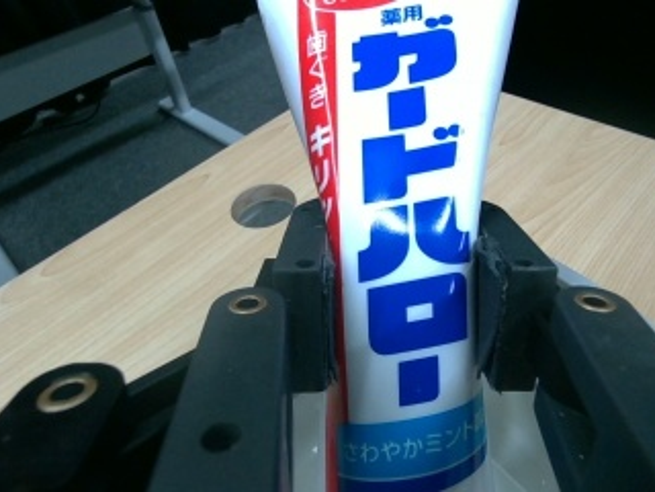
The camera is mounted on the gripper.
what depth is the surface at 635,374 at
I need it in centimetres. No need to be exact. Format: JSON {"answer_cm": 6}
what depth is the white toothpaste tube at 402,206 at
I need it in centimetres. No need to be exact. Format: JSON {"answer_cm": 9}
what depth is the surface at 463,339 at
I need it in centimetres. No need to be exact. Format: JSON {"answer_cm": 9}
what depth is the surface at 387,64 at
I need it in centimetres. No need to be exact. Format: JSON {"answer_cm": 9}
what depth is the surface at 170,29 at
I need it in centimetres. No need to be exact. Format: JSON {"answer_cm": 212}
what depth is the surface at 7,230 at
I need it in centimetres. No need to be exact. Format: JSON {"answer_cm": 146}
